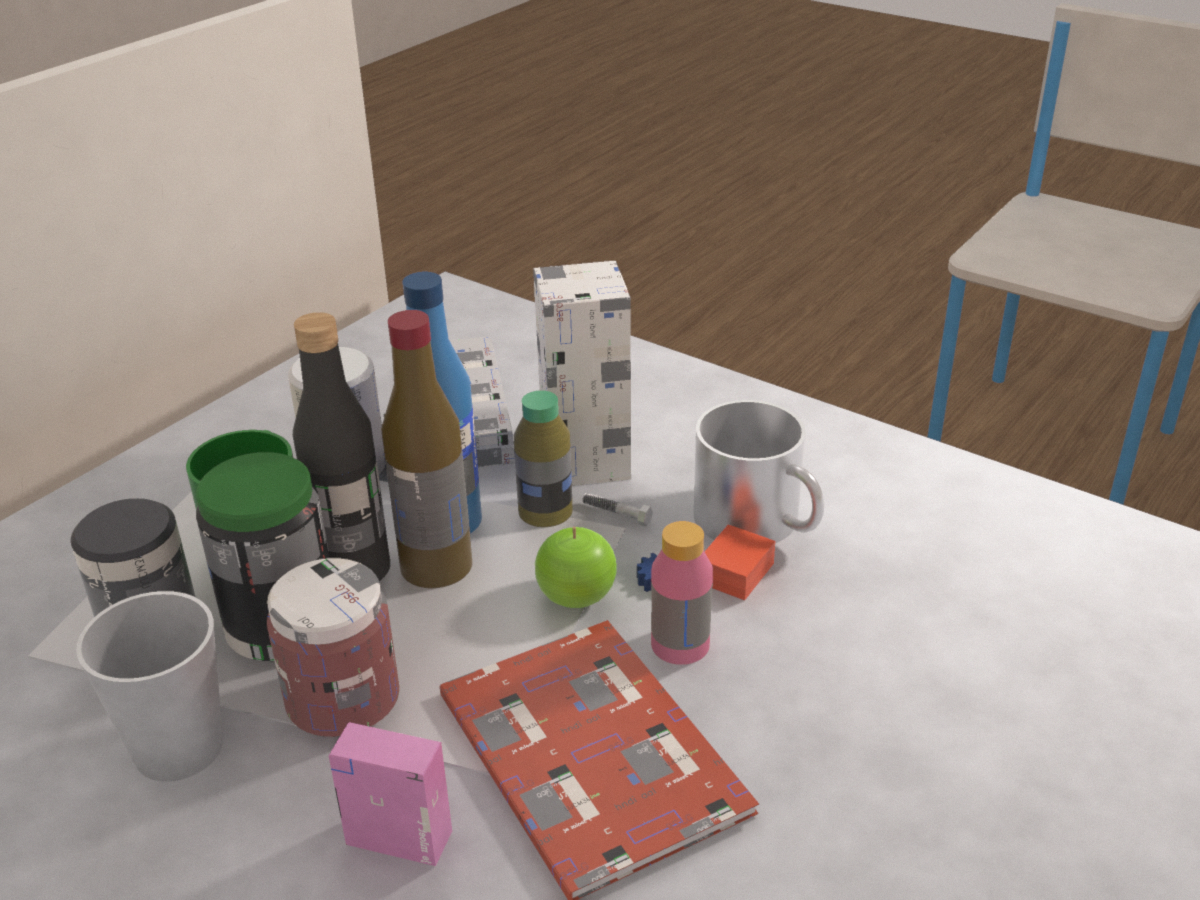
distance from camera to the cup at (168, 702) (centimetres)? Round it. Just the number.
Answer:
84
distance from camera to the box at (487, 401) (centimetres)? Round it. Just the number.
Answer:
122
distance from camera to the jar at (256, 539) (centimetres)? Round it. Just the number.
Answer:
91
distance from camera to point (657, 531) (centimetres)? Round it. Just the number.
Answer:
111
distance from camera to the bolt at (620, 508) (centimetres)? Round it. Just the number.
Answer:
112
distance from camera to point (823, 28) (centimetres)? Round it. Just the number.
Answer:
522
Give the 3D distance separating point (205, 550) and the cup at (168, 702). Measure in centimetres. Round it. Just the number.
Answer:
13
If I'm looking through this camera, how far away is point (159, 749) (centimetres)? Round it. Just the number.
Answer:
87
